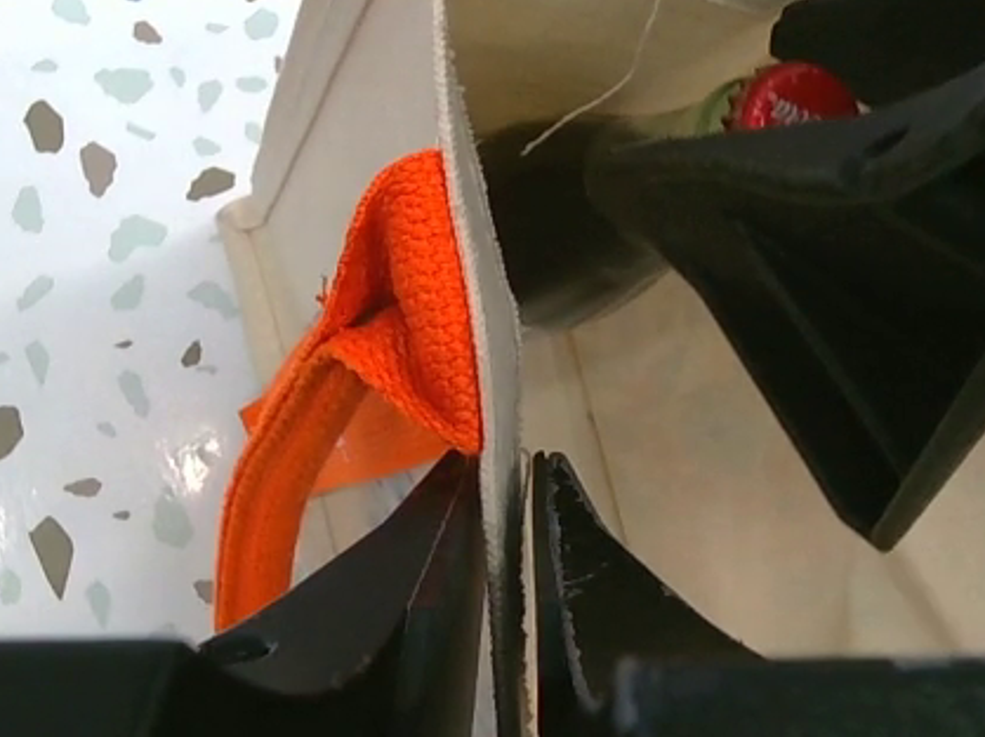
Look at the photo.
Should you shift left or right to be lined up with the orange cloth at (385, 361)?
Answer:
left
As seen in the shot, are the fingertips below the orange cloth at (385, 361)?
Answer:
yes
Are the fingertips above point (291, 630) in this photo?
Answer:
yes
